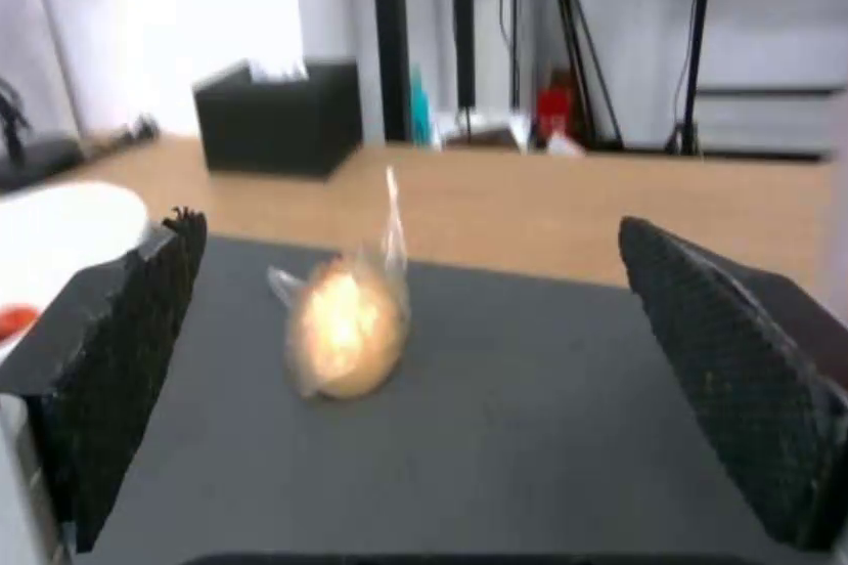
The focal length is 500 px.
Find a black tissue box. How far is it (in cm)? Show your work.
Location: (292, 128)
Edge pixels: (199, 122), (360, 117)
Apparent span = sqrt((360 - 199)^2 + (122 - 117)^2) = 161 px
True span ≈ 22.2 cm
Depth = focal length * true span / apparent span = 500 * 22.2 / 161 = 68.9 cm
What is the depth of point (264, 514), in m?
0.282
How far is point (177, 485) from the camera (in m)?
0.303
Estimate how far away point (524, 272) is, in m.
0.435
